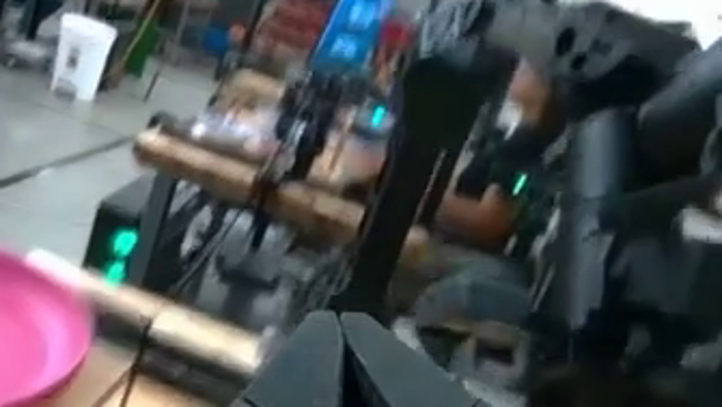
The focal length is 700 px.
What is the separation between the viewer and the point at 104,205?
2.262 metres

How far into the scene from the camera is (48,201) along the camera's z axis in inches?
134.52

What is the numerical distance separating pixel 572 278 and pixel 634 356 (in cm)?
4.3

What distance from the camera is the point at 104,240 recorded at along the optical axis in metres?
2.258

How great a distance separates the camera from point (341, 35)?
3.343 m

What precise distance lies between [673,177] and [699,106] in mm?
36

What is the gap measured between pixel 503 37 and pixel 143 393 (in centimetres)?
48.7

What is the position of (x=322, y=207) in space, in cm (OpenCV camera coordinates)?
(-10.3, 1.2, 178.1)

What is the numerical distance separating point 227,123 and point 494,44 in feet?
5.576

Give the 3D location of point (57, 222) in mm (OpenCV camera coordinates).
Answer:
(-1475, 93, 3243)

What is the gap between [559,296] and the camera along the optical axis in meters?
0.338

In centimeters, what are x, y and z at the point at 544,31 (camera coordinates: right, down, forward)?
(12.0, -11.4, 48.2)

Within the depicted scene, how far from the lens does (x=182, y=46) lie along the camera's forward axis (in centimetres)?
544.8

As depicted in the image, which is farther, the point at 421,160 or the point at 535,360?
the point at 421,160

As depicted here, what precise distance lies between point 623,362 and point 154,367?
21.43 inches

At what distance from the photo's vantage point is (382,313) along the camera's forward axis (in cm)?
67.7

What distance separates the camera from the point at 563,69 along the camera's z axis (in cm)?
40.7

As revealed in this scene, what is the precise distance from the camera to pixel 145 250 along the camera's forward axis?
2.048m

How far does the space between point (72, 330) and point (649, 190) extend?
34.2cm
